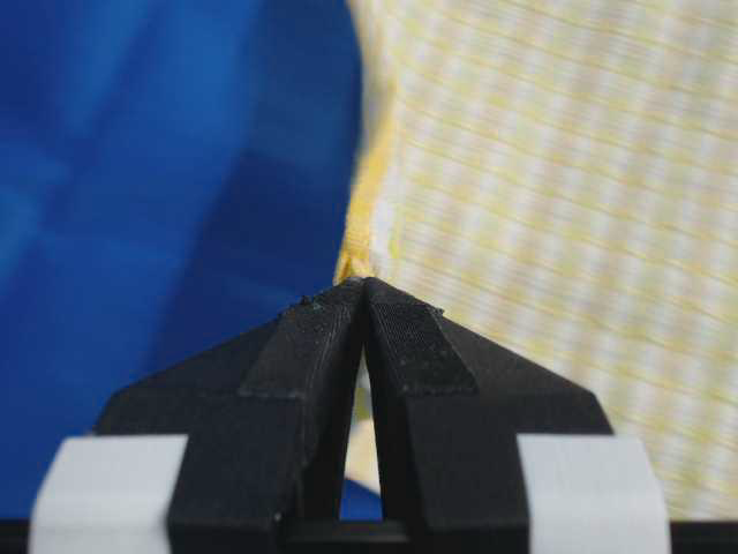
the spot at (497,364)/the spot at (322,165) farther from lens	The spot at (322,165).
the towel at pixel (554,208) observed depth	24.0 cm.
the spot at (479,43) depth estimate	26.1 cm.
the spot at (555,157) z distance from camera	24.5 cm.
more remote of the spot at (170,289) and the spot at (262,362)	The spot at (170,289).
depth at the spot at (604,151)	24.5 cm.
